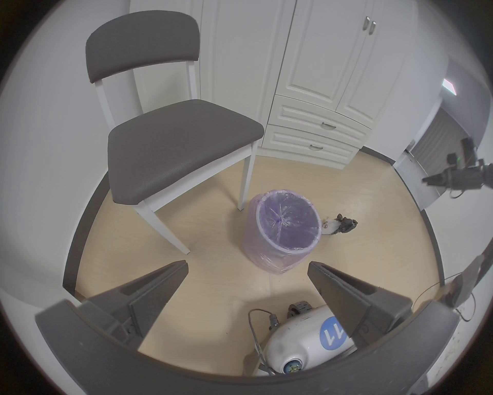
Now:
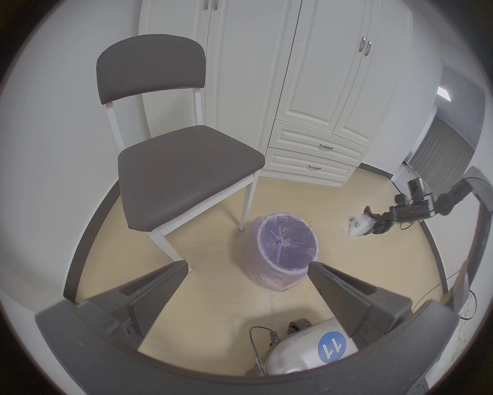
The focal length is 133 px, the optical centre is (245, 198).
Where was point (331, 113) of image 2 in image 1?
[334, 90]
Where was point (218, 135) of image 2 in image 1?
[214, 107]
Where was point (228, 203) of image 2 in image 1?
[226, 182]
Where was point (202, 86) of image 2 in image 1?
[196, 58]
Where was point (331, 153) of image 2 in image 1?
[334, 132]
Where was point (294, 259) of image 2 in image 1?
[295, 238]
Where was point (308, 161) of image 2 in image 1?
[310, 140]
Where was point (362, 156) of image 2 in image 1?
[365, 137]
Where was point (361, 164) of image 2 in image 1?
[363, 148]
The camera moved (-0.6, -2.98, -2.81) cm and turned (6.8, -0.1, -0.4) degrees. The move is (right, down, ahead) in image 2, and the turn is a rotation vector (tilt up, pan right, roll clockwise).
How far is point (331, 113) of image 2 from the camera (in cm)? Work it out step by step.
In image 1: (334, 90)
Lens distortion: too large to triangulate
Estimated depth ~ 62.8 cm
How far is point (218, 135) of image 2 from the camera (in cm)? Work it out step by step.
In image 1: (214, 107)
Lens distortion: too large to triangulate
Estimated depth ~ 44.8 cm
